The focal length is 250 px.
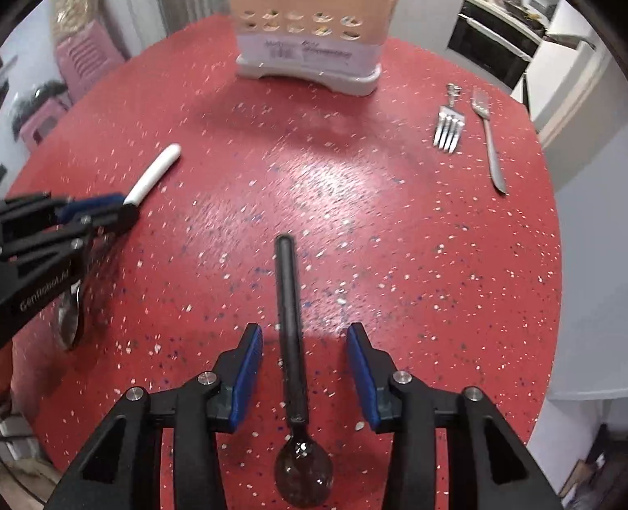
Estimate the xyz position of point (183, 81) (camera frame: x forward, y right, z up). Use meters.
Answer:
(0.236, -0.166, 0.231)

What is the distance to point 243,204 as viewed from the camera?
0.552ft

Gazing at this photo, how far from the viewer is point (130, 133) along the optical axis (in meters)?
0.20

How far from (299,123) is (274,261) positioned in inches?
5.19

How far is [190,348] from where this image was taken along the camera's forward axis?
5.16 inches

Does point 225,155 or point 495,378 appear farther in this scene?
point 225,155

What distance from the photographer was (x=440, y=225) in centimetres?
17.3

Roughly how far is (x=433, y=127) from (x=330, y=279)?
0.20 metres

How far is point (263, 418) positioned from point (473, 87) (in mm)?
514

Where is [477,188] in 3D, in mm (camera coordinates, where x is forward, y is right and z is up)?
(192, 152, 63)

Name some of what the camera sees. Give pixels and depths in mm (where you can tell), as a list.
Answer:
- red speckled table (391, 254): 161 mm
- holder (309, 38)
- black spoon (289, 327): 139 mm

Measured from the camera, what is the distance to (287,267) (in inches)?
5.97

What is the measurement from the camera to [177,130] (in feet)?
0.65

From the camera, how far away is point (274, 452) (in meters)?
0.11

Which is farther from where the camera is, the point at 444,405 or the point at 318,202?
the point at 318,202

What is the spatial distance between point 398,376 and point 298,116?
21.9cm

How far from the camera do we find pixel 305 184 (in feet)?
0.58

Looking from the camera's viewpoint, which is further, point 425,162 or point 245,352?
point 425,162
